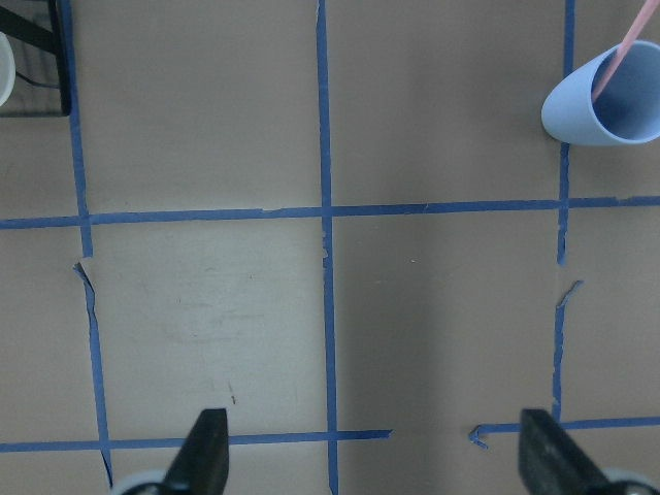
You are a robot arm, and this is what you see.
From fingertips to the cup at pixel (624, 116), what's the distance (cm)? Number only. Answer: 41.5
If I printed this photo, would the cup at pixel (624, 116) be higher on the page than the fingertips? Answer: yes
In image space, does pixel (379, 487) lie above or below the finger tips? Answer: below
